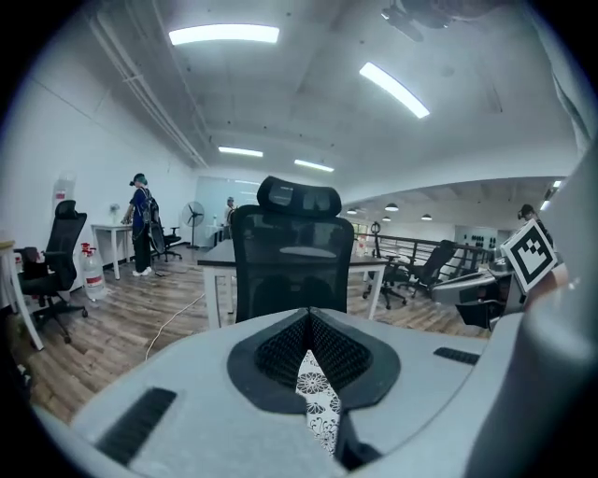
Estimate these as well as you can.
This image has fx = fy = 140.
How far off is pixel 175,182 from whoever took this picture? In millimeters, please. 2551 mm
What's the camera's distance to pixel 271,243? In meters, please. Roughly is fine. 0.51 m
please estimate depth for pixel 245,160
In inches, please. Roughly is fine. 147 in
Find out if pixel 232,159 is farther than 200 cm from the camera yes
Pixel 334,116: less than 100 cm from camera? no
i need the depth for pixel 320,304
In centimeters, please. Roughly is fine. 51 cm
